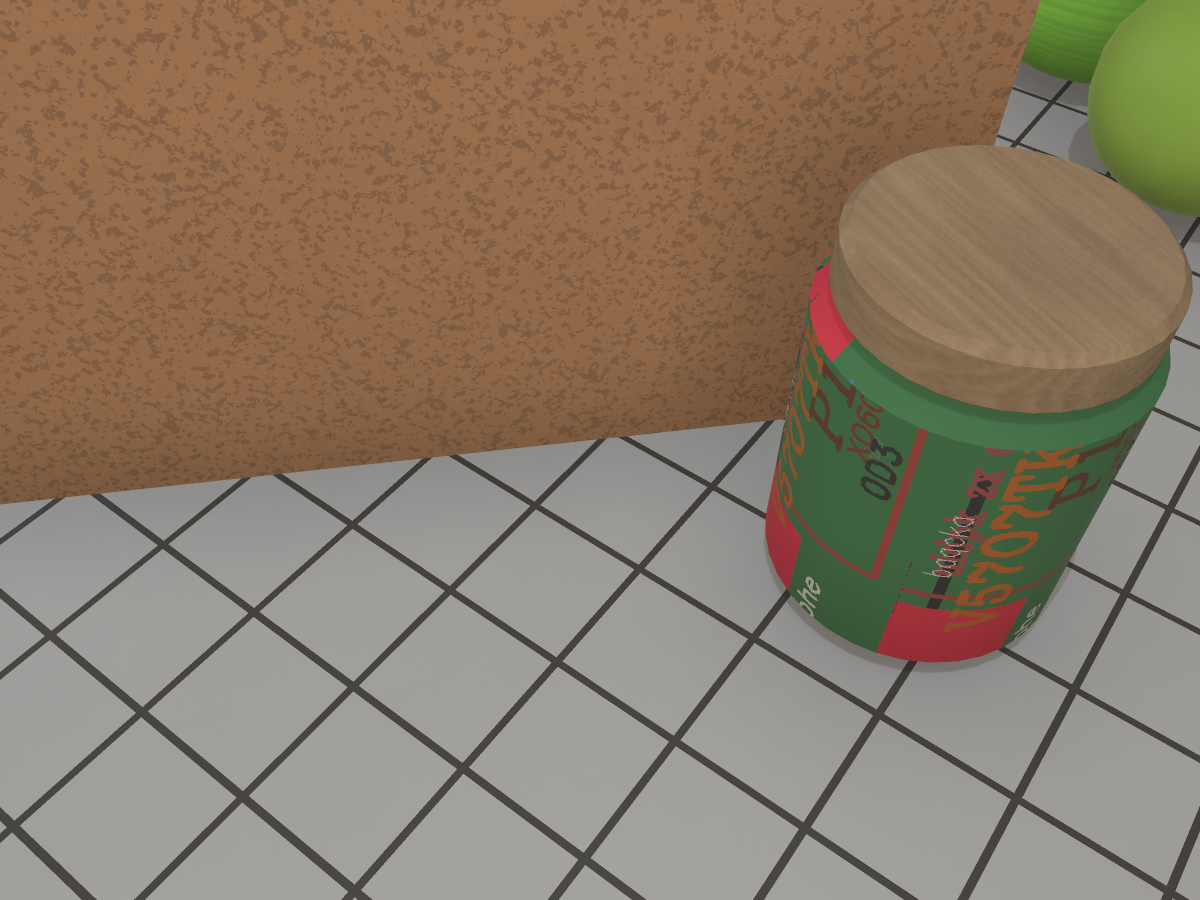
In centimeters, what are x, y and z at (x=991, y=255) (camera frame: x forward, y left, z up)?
(21.2, -7.2, 3.6)

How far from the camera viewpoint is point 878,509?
0.758 feet

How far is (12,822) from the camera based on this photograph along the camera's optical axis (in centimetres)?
24.1

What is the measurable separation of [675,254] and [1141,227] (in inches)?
3.91

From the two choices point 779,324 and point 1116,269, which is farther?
point 779,324

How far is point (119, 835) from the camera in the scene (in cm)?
23.9

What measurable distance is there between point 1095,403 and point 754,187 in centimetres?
9.1

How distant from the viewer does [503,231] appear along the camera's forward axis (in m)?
0.256

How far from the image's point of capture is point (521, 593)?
28.0 centimetres

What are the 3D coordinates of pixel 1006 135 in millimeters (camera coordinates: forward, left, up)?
(413, -146, 113)

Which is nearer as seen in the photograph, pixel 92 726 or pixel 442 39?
pixel 442 39

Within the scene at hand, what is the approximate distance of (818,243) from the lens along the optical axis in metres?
0.273

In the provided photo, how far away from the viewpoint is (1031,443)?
20.7 centimetres

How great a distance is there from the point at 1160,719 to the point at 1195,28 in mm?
206

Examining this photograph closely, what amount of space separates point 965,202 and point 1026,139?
0.216 meters

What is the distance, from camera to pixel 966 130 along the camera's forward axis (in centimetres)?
25.5

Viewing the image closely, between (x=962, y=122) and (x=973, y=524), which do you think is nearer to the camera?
(x=973, y=524)

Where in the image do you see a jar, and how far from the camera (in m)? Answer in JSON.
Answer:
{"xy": [967, 394], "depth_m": 0.203}
